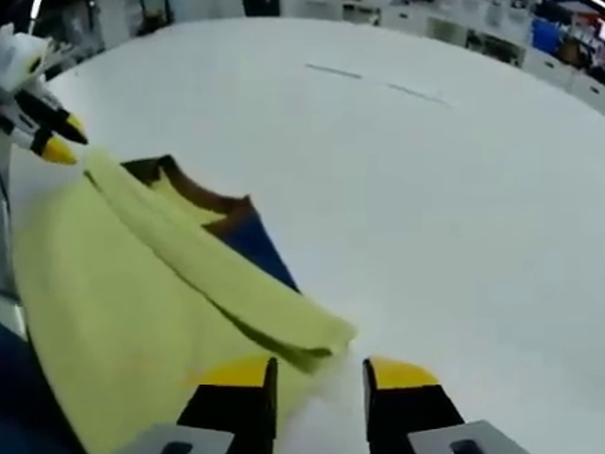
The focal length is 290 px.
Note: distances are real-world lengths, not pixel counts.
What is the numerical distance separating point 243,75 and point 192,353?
49.5 centimetres

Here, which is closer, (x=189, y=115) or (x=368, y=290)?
(x=368, y=290)

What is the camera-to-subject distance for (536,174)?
0.268m

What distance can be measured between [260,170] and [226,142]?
7.4 centimetres

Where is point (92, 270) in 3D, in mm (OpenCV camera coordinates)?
(-171, 34, 193)

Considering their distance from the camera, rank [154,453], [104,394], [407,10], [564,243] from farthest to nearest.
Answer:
1. [407,10]
2. [564,243]
3. [104,394]
4. [154,453]

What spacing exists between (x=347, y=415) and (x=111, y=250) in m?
0.212

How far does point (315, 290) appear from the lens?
18.5 cm

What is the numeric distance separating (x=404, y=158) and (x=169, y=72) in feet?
1.935

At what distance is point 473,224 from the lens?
0.218 metres

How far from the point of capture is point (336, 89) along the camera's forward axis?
0.417 metres

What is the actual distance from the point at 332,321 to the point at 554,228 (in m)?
0.238

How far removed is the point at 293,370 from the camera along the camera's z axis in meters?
0.146

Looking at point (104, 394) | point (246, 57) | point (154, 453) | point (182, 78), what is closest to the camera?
point (154, 453)

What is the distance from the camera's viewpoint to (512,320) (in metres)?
0.156

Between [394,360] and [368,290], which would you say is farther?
[368,290]

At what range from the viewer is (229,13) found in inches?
103.37

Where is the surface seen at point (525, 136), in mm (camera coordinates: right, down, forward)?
(329, -137, 331)

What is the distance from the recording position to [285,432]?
0.125 metres

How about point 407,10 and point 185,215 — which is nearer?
point 185,215

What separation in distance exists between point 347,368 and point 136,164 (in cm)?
29.4

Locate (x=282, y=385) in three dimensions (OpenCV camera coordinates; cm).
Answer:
(-1.2, 8.3, 14.0)

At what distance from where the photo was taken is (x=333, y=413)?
5.18 inches
